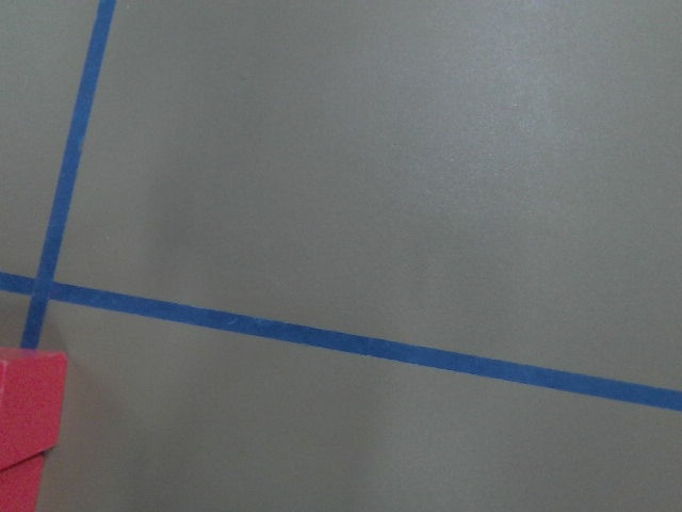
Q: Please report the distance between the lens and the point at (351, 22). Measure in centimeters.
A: 28.7cm
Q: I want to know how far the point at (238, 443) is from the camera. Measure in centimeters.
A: 26.2cm
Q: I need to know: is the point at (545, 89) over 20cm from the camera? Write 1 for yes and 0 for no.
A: 1
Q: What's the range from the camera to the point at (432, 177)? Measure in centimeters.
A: 27.4cm
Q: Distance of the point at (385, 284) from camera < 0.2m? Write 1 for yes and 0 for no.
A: 0
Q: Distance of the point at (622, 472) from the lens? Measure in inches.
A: 9.9in
